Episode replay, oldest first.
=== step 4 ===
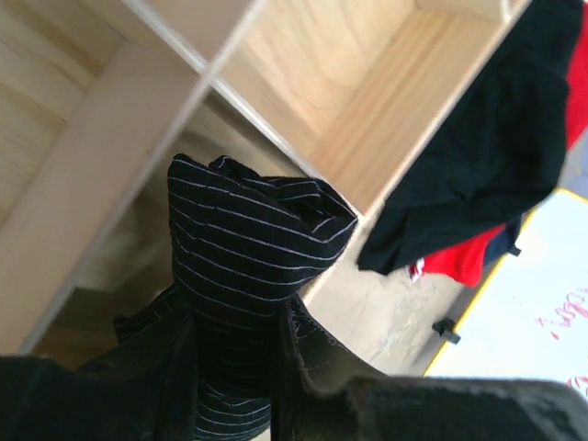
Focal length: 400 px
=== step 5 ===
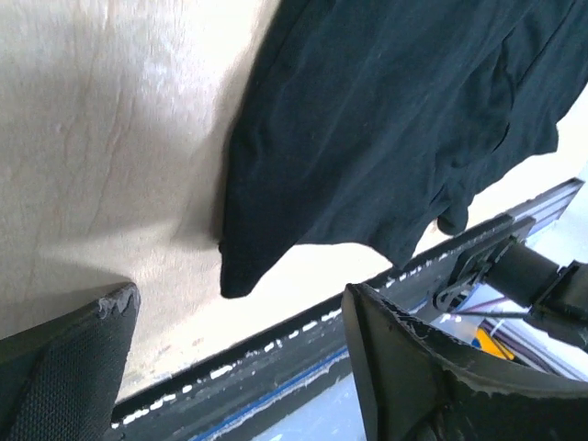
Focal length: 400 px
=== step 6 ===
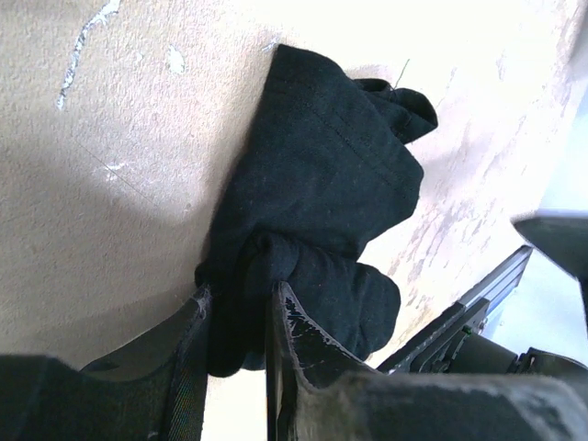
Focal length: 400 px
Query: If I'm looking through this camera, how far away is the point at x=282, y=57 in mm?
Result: Approx. 136 mm
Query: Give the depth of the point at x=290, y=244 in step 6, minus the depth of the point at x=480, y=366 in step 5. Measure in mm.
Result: 72 mm
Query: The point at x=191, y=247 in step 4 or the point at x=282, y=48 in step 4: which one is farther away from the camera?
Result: The point at x=282, y=48 in step 4
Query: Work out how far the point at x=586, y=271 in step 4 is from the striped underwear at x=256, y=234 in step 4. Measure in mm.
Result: Approx. 615 mm
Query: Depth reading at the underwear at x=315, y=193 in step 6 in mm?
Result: Approx. 158 mm
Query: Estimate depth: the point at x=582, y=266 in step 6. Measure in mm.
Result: Approx. 207 mm
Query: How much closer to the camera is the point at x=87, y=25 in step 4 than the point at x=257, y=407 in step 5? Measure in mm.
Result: 169 mm
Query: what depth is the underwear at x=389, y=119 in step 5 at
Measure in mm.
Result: Approx. 174 mm
